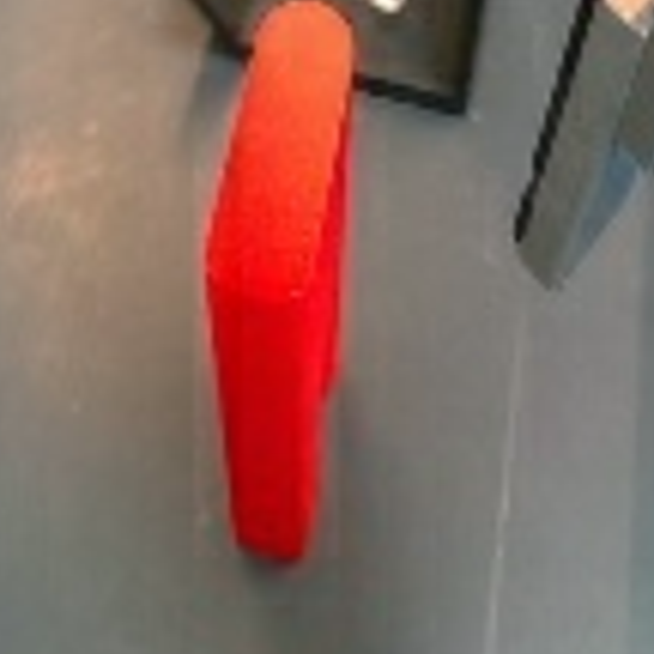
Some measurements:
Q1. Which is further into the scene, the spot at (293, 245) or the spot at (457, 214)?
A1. the spot at (457, 214)

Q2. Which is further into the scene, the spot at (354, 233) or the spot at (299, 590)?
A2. the spot at (354, 233)

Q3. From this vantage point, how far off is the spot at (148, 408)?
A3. 26.6 cm

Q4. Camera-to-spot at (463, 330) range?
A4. 27.9 cm

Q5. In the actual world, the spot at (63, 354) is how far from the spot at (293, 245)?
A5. 12.6 cm

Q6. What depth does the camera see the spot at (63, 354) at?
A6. 27.1 cm

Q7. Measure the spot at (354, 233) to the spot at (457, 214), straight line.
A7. 3.2 cm

